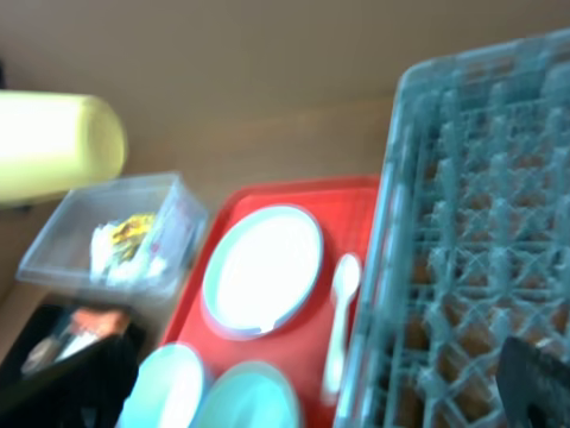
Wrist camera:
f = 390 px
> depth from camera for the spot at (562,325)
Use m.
0.327 meters
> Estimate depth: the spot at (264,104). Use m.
0.732 meters
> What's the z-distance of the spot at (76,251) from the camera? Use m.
0.793 meters
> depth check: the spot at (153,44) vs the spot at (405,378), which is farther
the spot at (153,44)
